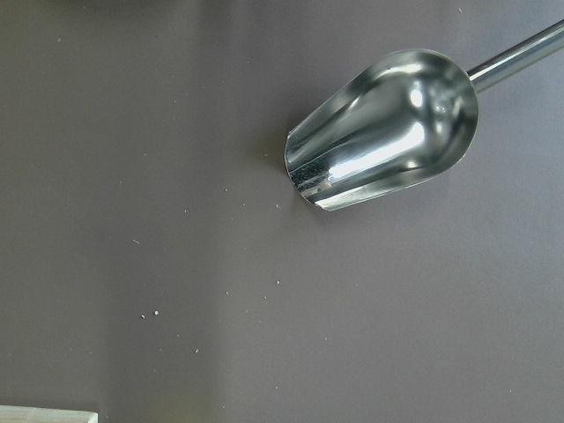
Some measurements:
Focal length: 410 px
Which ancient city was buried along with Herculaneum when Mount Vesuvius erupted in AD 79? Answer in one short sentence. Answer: Pompeii was buried by that eruption.
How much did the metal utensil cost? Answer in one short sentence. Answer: I can't tell its price from the photo.
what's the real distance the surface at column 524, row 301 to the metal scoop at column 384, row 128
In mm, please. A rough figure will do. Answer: Best guess: 193 mm.
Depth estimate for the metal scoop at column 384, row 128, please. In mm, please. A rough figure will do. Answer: Maybe 317 mm.
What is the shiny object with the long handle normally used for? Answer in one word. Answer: Scooping
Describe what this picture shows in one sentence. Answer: A shiny metal scoop lies on a plain grey-brown surface scattered with a few tiny pale specks, with a bit of a pale object at the bottom left corner.
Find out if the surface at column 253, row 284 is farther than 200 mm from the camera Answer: Yes
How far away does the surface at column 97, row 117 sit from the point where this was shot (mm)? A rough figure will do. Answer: It's 333 mm away.
